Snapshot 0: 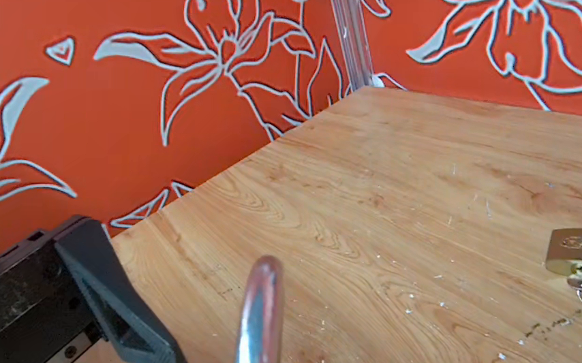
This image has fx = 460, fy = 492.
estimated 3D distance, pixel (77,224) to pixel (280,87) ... 67.6 cm
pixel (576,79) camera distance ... 60.7 cm
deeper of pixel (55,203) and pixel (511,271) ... pixel (55,203)
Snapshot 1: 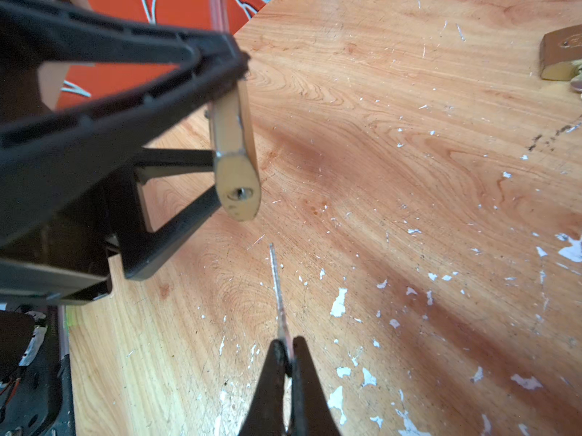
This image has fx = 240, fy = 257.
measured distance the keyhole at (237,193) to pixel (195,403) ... 17.7 cm
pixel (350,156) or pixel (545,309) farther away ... pixel (350,156)
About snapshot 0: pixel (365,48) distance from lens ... 88.8 cm
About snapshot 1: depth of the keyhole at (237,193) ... 8.9 cm
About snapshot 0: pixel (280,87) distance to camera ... 84.5 cm
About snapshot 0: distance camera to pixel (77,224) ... 19.7 cm
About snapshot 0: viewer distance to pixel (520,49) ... 64.8 cm
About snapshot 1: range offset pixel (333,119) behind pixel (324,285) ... 7.8 cm
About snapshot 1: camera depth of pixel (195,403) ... 18.6 cm
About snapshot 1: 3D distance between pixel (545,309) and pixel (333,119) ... 22.0 cm
